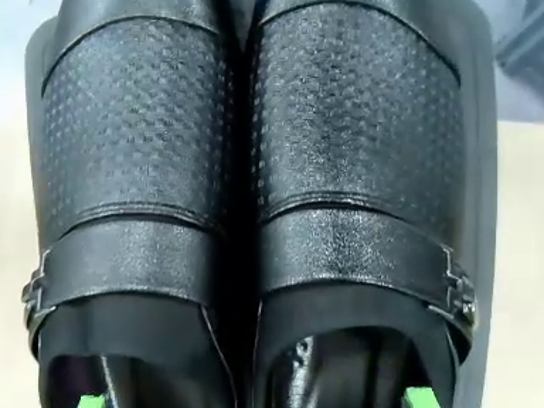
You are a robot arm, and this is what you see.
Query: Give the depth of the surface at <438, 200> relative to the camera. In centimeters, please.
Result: 14.4 cm
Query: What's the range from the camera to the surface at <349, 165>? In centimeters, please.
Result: 14.4 cm
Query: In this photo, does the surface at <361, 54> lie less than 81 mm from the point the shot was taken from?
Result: No
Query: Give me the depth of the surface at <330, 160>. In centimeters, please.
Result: 14.5 cm
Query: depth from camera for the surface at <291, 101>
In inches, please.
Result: 6.2 in
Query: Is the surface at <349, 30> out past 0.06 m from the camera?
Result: Yes
